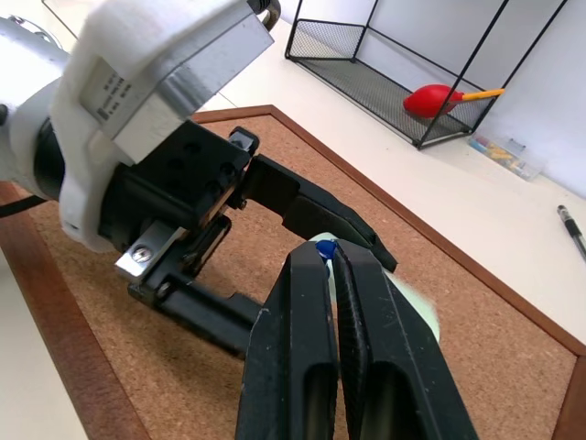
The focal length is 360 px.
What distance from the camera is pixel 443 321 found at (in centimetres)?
24.7

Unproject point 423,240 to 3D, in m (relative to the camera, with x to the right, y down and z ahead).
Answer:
(0.117, 0.017, 0.313)

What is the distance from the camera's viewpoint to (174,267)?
132 mm

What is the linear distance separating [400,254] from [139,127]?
241 mm

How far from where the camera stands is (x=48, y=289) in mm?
180

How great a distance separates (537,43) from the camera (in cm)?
51.0

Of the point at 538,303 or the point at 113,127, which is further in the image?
the point at 538,303

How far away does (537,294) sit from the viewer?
32.1cm

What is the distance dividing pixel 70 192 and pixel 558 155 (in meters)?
0.641

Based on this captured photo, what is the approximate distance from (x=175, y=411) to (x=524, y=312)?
26.3 centimetres

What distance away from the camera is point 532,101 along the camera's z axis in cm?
53.6

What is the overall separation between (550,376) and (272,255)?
203mm

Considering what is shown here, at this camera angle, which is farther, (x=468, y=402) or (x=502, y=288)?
(x=502, y=288)

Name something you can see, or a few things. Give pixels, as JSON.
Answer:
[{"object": "pushpin", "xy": [323, 247]}]

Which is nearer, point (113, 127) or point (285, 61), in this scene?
point (113, 127)

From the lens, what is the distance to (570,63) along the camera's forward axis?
49.5 centimetres

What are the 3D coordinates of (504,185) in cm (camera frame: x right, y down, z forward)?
(29.0, -4.8, 47.8)

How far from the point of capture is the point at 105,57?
0.080m
